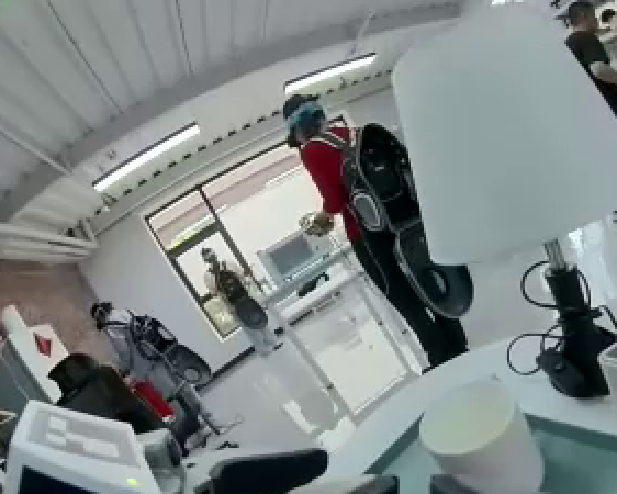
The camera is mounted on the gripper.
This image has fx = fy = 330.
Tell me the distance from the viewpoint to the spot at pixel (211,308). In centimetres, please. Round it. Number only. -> 477
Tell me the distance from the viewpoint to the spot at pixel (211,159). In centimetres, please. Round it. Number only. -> 473
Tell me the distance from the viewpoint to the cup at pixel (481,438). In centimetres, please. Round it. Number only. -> 18
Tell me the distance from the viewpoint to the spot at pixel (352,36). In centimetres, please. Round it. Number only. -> 345
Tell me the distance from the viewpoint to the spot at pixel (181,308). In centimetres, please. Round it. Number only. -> 462
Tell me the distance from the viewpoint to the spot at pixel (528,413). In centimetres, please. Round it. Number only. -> 25
